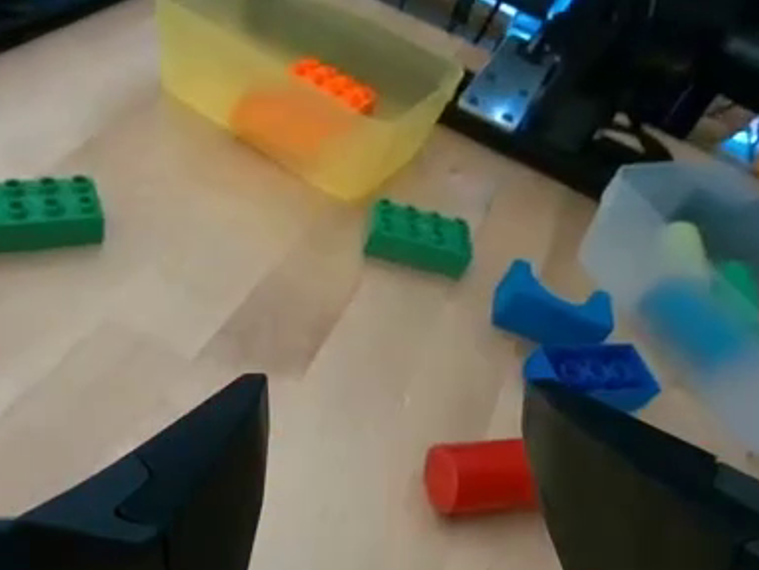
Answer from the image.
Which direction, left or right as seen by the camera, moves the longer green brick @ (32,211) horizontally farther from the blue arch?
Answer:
left
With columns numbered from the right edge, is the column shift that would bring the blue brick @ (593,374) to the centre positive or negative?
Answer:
positive
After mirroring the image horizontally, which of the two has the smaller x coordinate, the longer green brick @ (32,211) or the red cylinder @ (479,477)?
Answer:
the red cylinder
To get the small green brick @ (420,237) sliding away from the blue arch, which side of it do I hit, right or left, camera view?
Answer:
right
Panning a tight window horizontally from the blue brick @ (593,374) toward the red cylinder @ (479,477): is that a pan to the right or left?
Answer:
left
